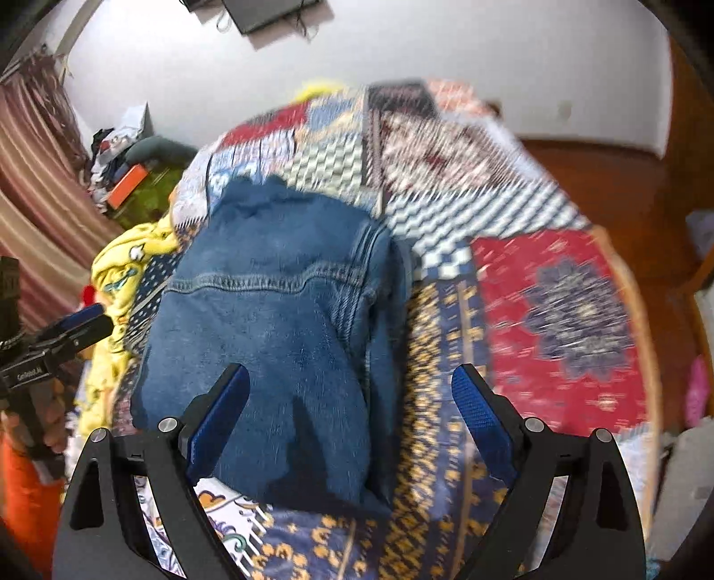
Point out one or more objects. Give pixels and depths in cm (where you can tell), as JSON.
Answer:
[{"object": "patchwork bedspread", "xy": [558, 312], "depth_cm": 16.1}, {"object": "mid-blue denim garment", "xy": [276, 321]}]

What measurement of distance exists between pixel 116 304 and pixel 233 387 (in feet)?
1.859

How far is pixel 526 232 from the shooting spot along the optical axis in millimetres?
220

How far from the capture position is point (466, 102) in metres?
0.449

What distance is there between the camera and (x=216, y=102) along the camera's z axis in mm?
1084

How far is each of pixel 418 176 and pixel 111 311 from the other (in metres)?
0.648

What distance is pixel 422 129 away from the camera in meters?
0.397

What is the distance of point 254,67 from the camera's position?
927 millimetres

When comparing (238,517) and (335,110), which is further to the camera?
(335,110)

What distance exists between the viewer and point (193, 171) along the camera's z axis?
0.531 m

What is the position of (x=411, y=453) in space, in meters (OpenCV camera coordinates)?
(0.040, 0.099, 0.149)

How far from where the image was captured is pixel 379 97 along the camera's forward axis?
0.434 m

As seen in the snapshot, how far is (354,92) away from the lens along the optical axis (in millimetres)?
486

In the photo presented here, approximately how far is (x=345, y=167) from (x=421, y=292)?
246 millimetres

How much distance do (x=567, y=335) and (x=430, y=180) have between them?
26.5 cm

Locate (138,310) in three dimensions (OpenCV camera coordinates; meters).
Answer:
(-0.391, 0.027, 0.404)

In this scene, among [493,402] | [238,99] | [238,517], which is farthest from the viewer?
[238,99]

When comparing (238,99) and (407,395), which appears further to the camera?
(238,99)
